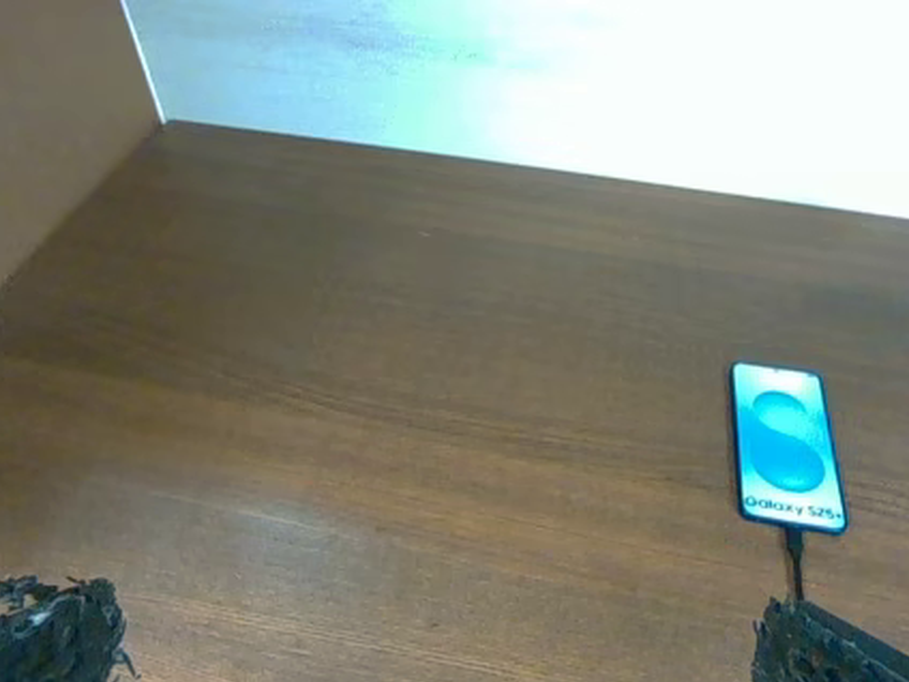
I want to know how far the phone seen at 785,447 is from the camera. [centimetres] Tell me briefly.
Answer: In camera coordinates, the phone seen at 785,447 has a depth of 55.0cm.
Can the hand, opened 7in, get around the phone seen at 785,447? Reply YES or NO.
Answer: YES
